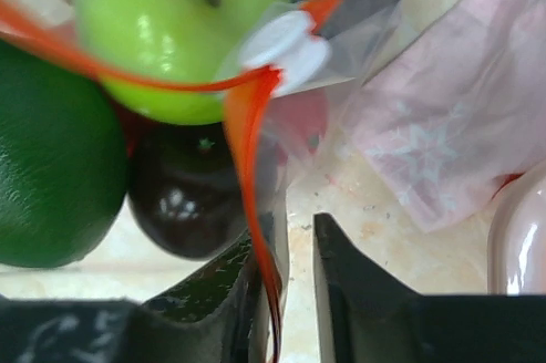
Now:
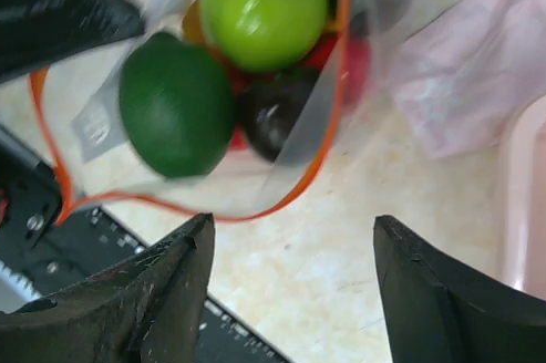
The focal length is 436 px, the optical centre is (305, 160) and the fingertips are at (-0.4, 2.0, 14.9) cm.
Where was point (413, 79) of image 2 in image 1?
[391, 126]
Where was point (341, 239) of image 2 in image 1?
[312, 340]
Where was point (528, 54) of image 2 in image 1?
out of view
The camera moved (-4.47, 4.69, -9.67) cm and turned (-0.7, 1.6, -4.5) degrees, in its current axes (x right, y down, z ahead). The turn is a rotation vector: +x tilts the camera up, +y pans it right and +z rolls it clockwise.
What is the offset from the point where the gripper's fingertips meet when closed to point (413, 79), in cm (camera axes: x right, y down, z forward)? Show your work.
Match in image 1: (391, 126)
Lens distortion: small
With the camera's turn undone = (391, 126) rotated by (0.7, -1.6, 4.5) degrees = (381, 127)
Parallax in y = 127 - 79 = 48 px
Pixels from centre = 127 - 160 = -33 px
Depth = (focal length × move down - pixels from centre × move ahead) / parallax = (436 × 4.69 - (-33) × (-9.67)) / 48 = (2044.84 - 319.11) / 48 = 1725.73 / 48 = 36.0 cm
Right of the camera ≈ 8.9 cm
Down from the camera ≈ -6.8 cm
From the fingertips = (right, down, depth) - fingertips = (8.9, -6.8, 36.0) - (-0.4, 2.0, 14.9) = (9.3, -8.8, 21.1) cm
Between the fingers? no
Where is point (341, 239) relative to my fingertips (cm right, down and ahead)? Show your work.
Match in image 1: (312, 340)
Lens distortion: small
With the camera's turn undone = (312, 340) rotated by (0.7, -1.6, 4.5) degrees = (286, 333)
Parallax in y = 333 - 239 = 94 px
Pixels from centre = 333 - 160 = 173 px
Depth = (focal length × move down - pixels from centre × move ahead) / parallax = (436 × 4.69 - 173 × (-9.67)) / 94 = (2044.84 - (-1672.91)) / 94 = 3717.75 / 94 = 39.6 cm
Right of the camera = (x - centre x) × depth / focal length = (341 - 305) × 39.6 / 436 = 3.3 cm
Down from the camera = (y - centre y) × depth / focal length = (239 - 160) × 39.6 / 436 = 7.2 cm
From the fingertips = (right, down, depth) - fingertips = (3.3, 7.2, 39.6) - (-0.4, 2.0, 14.9) = (3.7, 5.2, 24.7) cm
Between the fingers? no
